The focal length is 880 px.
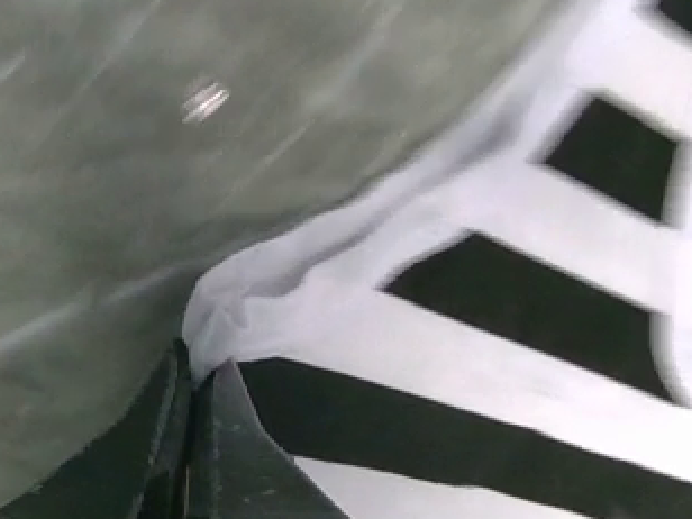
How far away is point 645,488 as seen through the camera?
0.25m

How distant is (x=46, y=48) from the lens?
14.8 cm

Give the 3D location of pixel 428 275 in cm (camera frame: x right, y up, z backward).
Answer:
(1.7, -0.3, -19.7)

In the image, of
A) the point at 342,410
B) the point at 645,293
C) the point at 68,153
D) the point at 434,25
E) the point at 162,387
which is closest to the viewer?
the point at 162,387

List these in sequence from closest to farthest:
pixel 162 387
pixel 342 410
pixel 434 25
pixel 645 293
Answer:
1. pixel 162 387
2. pixel 434 25
3. pixel 342 410
4. pixel 645 293

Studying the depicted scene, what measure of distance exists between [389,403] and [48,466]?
0.08 metres

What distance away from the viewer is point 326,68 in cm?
17.2

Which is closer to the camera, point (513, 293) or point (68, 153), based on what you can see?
point (68, 153)

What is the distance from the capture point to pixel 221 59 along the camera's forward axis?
162 mm

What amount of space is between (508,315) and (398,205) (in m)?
0.04

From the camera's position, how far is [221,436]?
10.2cm

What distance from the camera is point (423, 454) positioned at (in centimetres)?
21.3

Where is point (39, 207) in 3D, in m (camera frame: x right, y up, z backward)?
(-0.056, 0.010, -0.156)

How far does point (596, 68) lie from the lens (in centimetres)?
19.7

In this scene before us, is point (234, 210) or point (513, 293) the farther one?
point (513, 293)

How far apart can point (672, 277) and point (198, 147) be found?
0.13 metres

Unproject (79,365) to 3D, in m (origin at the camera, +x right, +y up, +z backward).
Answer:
(-0.053, -0.021, -0.170)

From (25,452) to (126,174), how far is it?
0.06 metres

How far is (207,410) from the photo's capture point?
0.11 meters

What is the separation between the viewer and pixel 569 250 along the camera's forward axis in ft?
0.69

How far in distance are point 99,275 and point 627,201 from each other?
123mm

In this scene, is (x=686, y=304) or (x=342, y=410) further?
(x=686, y=304)

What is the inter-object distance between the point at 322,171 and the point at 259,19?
33 mm
